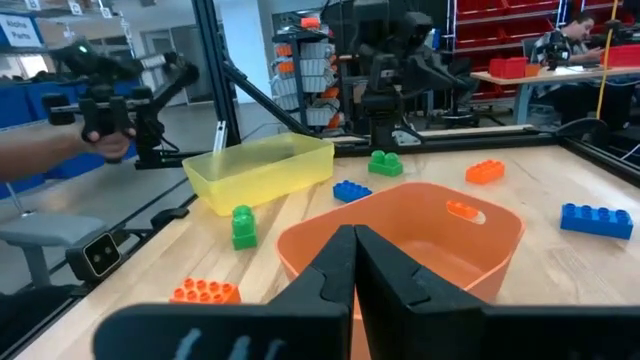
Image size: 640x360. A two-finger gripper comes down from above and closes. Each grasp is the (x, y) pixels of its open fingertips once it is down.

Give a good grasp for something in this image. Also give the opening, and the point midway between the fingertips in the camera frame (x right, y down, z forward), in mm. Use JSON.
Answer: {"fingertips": [[228, 235], [264, 229]], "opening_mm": 50, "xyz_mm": [-105, 72, 452]}

